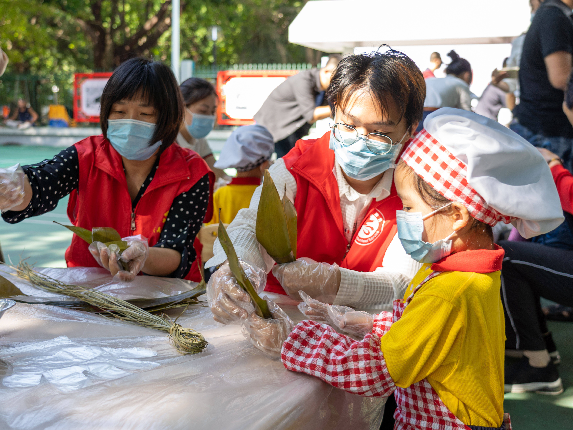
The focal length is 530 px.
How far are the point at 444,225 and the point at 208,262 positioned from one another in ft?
2.11

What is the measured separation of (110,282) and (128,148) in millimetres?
512

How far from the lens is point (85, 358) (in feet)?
3.22

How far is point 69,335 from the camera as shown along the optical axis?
1.12 meters

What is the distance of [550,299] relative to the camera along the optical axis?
241cm

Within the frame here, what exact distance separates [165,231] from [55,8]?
1692cm

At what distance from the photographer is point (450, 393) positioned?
1015mm

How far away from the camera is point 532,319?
2.47m

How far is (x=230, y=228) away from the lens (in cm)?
154

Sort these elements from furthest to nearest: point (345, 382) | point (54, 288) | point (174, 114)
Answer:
point (174, 114), point (54, 288), point (345, 382)

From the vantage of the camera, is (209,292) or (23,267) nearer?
(209,292)

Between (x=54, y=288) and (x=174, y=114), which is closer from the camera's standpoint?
(x=54, y=288)

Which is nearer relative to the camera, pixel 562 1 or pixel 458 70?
pixel 562 1

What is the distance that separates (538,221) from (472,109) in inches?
170

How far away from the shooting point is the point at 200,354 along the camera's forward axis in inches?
41.4

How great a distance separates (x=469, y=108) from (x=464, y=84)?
7.5 inches

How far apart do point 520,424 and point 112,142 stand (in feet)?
6.51

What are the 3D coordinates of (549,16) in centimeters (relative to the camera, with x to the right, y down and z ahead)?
(141, -107, 280)

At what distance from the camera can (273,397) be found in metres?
0.89

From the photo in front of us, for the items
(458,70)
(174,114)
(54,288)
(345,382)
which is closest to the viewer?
(345,382)

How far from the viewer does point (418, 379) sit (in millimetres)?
979

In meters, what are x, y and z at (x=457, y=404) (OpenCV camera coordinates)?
(0.33, 0.37, 1.01)

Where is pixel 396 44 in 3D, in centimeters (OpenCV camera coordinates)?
(158, -246, 754)
